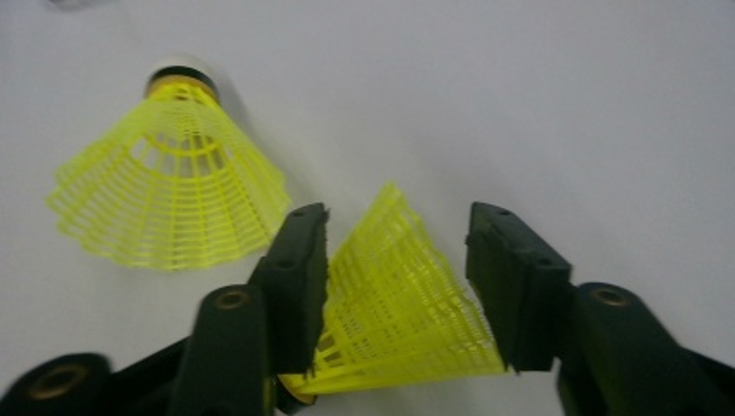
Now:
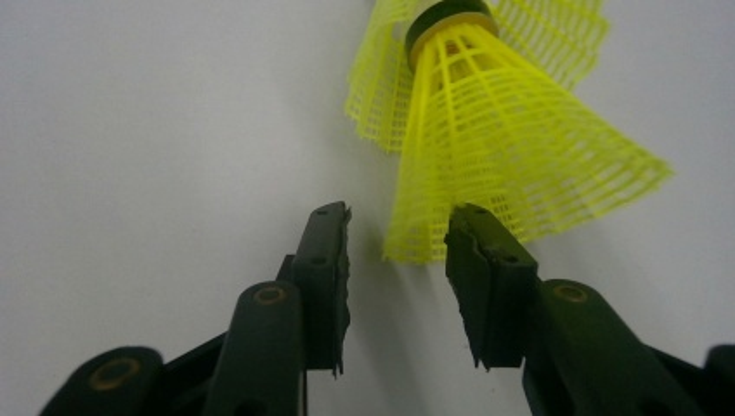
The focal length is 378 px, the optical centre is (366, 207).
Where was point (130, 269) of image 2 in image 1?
out of view
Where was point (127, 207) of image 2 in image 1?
out of view
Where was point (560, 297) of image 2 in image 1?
on the gripper
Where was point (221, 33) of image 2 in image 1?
[35, 172]
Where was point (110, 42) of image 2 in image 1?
out of view
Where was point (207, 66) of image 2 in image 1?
[21, 201]
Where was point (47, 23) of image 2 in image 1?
out of view
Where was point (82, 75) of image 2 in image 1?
out of view
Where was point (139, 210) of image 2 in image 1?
out of view
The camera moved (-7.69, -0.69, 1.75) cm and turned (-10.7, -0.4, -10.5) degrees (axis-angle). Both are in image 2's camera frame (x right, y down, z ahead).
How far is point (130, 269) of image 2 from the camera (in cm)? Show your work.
Match in image 1: out of view, so can't triangulate
Depth by eye ~ 11.5 cm
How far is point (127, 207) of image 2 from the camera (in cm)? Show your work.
Match in image 1: out of view, so can't triangulate
Depth by eye ~ 11.8 cm
